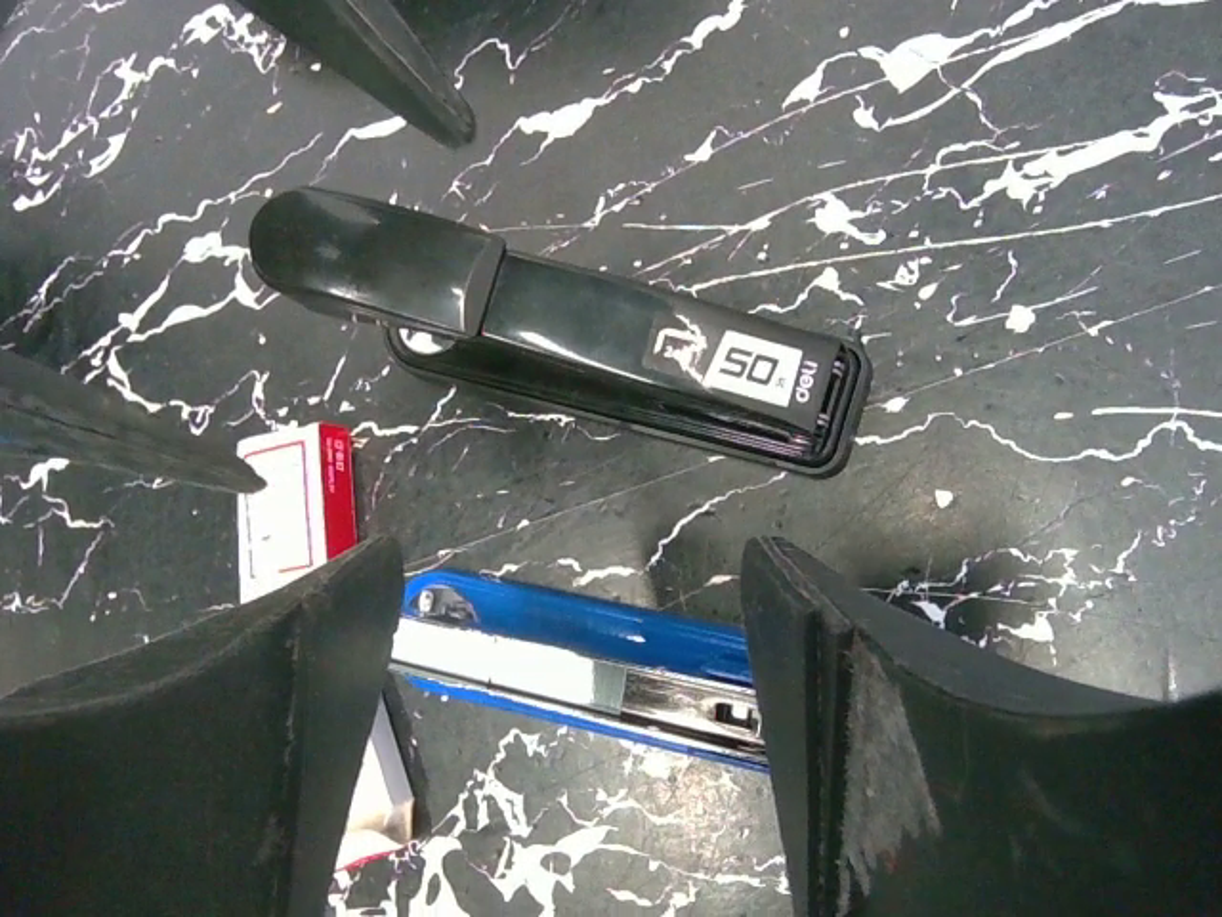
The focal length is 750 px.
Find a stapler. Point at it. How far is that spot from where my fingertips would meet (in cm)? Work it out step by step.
Where the fingertips would meet: pixel (571, 550), depth ≈ 14.9 cm
Stapler: pixel (596, 344), depth ≈ 17.2 cm
Forward = object depth - fingertip depth = 17.2 - 14.9 = 2.3 cm
Right of the fingertips ≈ 0.5 cm
Down from the fingertips ≈ -4.4 cm
Straight-line distance = √(forward² + right² + down²) = √(2.3² + 0.5² + (-4.4)²) = 5.0 cm
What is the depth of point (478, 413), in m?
0.24
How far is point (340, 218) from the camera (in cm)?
17.6
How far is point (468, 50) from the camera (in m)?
0.27
